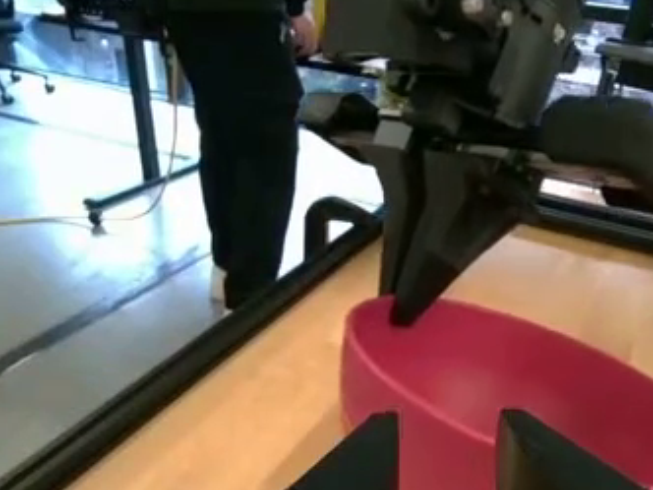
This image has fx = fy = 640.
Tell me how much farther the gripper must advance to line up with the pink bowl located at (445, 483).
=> Approx. 6.5 cm.
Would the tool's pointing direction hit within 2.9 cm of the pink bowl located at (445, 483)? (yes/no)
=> No.
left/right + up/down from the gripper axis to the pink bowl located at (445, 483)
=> Right by 0.6 cm, then down by 5.3 cm.
